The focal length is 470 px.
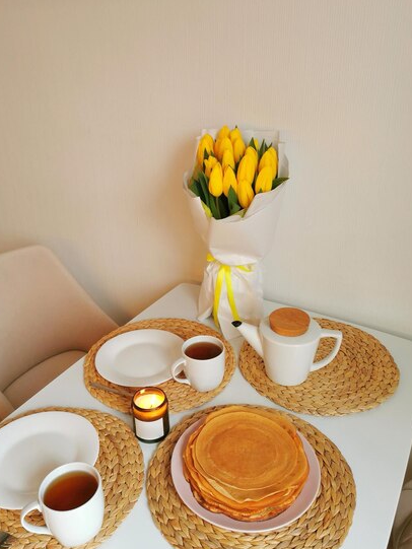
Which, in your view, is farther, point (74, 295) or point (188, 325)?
point (74, 295)

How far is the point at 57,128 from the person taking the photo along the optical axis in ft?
4.41

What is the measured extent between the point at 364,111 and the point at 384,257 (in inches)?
12.4

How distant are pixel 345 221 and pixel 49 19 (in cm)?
93

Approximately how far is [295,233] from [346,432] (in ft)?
1.57

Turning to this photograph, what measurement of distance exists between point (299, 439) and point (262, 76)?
2.40 ft

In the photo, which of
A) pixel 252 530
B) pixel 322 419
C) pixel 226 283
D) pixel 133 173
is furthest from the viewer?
pixel 133 173

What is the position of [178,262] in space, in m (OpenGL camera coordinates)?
(-0.08, 0.03, -1.31)

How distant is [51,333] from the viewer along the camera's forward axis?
138 cm

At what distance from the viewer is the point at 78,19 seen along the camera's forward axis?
3.83 feet

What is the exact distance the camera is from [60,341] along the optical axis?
4.61 ft

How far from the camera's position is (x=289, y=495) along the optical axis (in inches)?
25.6

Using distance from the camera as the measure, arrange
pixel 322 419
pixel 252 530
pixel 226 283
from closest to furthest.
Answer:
1. pixel 252 530
2. pixel 322 419
3. pixel 226 283

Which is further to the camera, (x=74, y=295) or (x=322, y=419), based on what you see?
(x=74, y=295)

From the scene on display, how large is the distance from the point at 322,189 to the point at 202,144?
11.2 inches

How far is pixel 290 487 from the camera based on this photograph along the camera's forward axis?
654 millimetres

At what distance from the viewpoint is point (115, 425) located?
2.66 feet

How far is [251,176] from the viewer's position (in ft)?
3.06

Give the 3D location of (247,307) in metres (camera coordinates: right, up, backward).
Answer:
(0.09, -0.07, -1.04)

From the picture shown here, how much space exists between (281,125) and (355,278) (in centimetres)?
39

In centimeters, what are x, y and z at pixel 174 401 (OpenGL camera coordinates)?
(-6, -23, -86)

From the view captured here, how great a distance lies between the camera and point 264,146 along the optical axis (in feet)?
3.27

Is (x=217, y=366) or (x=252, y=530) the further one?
(x=217, y=366)
